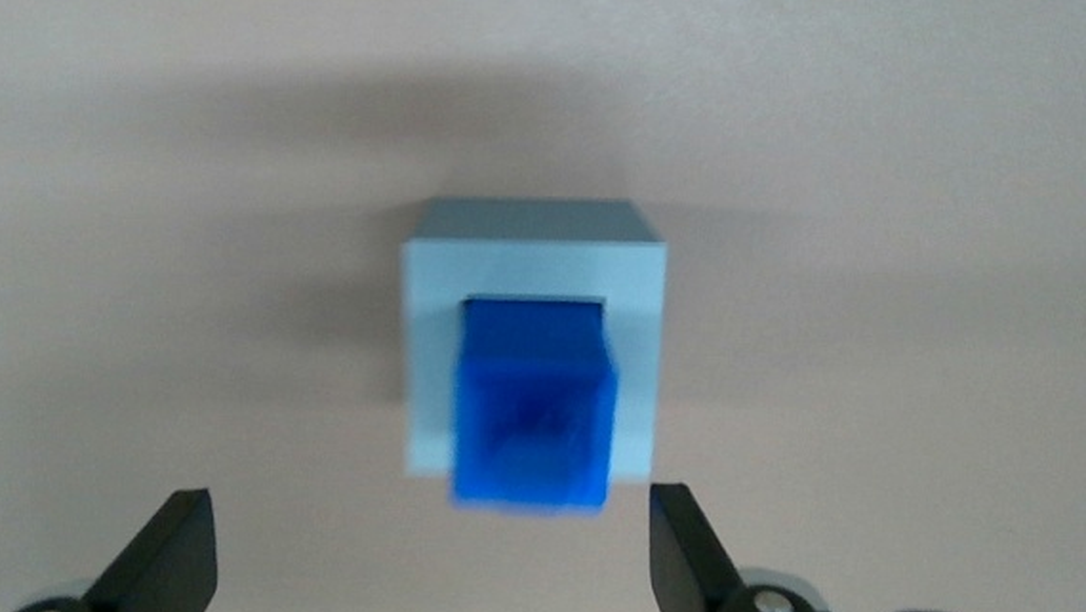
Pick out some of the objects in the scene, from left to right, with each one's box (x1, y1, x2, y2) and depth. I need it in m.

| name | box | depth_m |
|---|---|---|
| light blue block | [402, 198, 667, 480] | 0.255 |
| blue block | [453, 297, 615, 509] | 0.210 |

